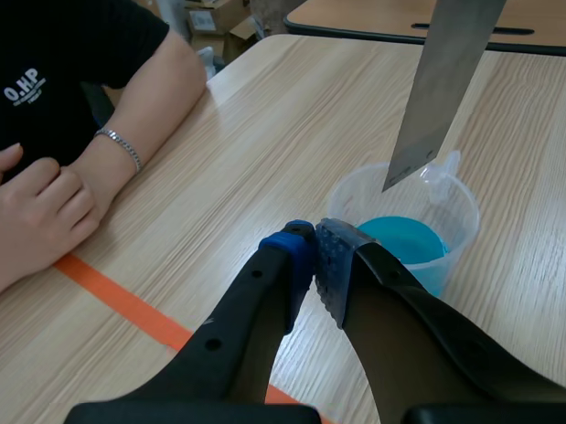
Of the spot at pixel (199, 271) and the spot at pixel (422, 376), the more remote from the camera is the spot at pixel (199, 271).
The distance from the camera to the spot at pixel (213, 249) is 345 millimetres.
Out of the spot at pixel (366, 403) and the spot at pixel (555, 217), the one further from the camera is the spot at pixel (555, 217).
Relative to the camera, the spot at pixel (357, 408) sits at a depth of 231 millimetres.
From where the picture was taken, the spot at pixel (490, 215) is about 317 millimetres away.
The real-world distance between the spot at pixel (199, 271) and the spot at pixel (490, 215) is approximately 267 millimetres.
